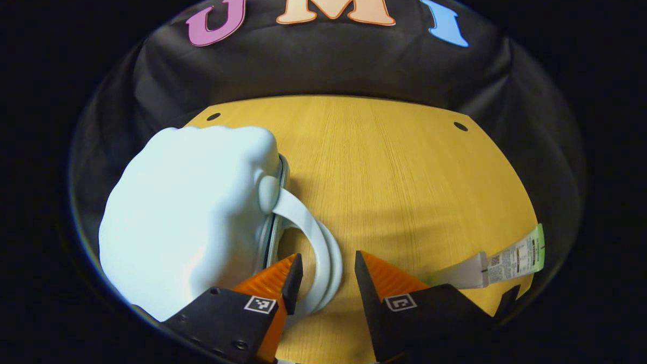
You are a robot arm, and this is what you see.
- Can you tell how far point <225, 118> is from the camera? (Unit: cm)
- In this image, the depth of point <225, 118> is roughly 48.7 centimeters.
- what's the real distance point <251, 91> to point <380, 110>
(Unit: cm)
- The distance separating point <251, 91> and point <380, 110> is roughly 47.3 centimeters.
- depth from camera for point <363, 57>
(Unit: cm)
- Point <363, 57> is at a depth of 40.4 centimeters.
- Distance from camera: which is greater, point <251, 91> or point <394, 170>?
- As for point <251, 91> and point <394, 170>, the farther away is point <251, 91>.
